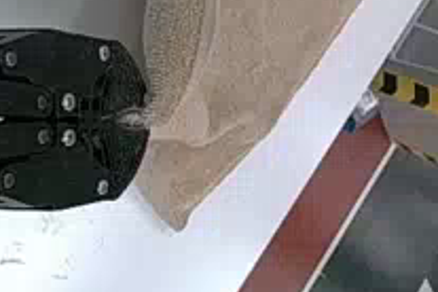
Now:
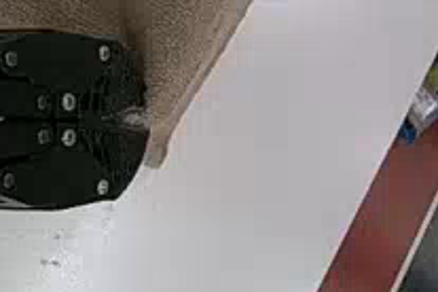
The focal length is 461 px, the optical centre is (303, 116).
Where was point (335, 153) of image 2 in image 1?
[265, 189]
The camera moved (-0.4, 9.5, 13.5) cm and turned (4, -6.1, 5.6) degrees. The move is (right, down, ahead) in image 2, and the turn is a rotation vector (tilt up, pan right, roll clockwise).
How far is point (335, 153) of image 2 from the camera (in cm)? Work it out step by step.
Same point in image 1: (265, 189)
Lens distortion: small
Without the rotation = (265, 189) rotated by (-4, 6.1, -5.6) degrees = (323, 223)
Shift in y = 223 - 153 = 70 px
Pixels from centre = 223 - 116 = 107 px
Depth = (focal length * move down - pixels from centre * move ahead) / shift = (461 * 9.5 - 107 * 13.5) / 70 = (4379.5 - 1444.5) / 70 = 2935 / 70 = 41.9 cm
